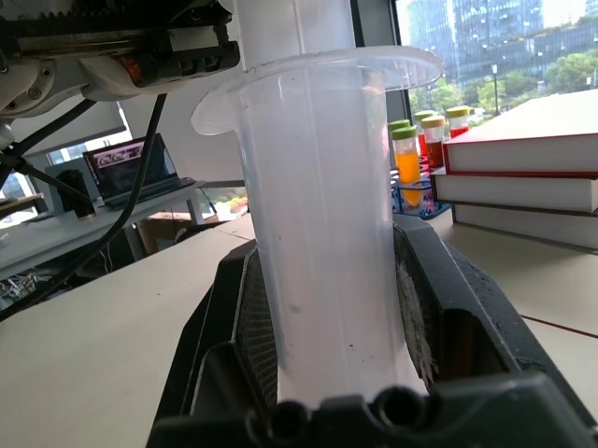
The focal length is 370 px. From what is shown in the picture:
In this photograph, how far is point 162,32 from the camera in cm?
14.9

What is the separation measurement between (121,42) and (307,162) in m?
0.13

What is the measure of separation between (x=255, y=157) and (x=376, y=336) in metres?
0.05

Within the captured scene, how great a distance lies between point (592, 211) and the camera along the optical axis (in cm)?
32.0

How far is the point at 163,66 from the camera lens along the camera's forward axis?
0.532ft

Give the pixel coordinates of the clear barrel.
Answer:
(327, 233)

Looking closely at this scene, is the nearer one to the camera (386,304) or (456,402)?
(456,402)

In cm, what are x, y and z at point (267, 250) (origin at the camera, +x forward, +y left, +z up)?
(8.3, 0.6, -0.6)

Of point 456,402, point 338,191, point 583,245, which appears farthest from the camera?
point 583,245

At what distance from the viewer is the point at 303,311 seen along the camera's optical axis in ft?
0.27

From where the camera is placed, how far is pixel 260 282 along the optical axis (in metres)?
0.09

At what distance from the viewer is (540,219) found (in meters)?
0.36

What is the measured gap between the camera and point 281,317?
3.36 inches

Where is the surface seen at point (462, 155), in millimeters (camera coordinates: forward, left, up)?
(374, -171, 70)

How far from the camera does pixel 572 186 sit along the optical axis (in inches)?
12.27

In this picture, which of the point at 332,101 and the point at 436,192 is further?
the point at 436,192

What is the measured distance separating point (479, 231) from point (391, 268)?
387mm
